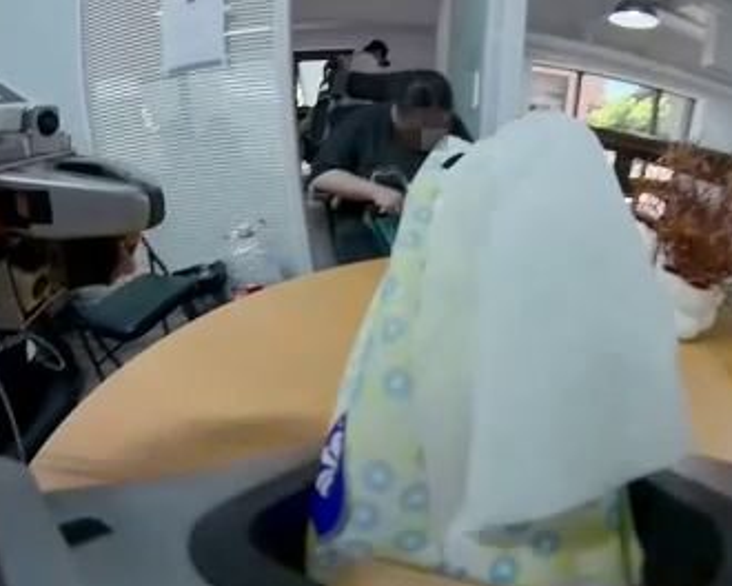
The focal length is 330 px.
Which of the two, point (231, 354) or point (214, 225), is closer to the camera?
point (231, 354)

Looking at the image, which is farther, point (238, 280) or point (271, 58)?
point (238, 280)

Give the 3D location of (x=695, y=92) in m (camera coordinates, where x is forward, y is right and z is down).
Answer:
(2.702, 4.392, -2.960)

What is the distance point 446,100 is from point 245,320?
2.773 ft

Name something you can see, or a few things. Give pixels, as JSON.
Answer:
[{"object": "packet", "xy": [513, 336]}]

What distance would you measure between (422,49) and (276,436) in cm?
385.3

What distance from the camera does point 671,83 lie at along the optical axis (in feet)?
8.962

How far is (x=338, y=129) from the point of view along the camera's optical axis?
1091mm

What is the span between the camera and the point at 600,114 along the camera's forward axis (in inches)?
131.59

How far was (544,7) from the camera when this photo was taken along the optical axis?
8.153 feet

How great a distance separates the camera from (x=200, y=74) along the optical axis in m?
1.284

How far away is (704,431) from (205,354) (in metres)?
0.521

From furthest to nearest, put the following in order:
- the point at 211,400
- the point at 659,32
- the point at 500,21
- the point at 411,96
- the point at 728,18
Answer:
the point at 659,32 → the point at 728,18 → the point at 500,21 → the point at 411,96 → the point at 211,400

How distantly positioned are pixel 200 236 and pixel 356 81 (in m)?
0.980

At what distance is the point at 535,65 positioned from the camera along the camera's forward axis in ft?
10.437

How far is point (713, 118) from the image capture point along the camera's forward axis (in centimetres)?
290.9

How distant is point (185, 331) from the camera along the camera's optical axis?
43.5 centimetres

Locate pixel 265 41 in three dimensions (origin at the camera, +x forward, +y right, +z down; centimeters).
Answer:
(119.6, -46.8, -97.8)
